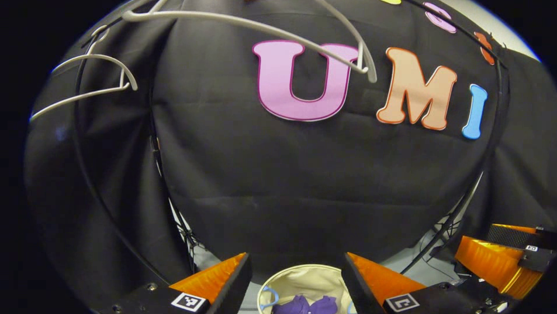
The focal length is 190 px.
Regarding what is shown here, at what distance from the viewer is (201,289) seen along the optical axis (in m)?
0.080

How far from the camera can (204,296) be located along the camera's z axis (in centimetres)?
7.2

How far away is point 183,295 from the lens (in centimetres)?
6.4

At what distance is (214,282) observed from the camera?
91 millimetres
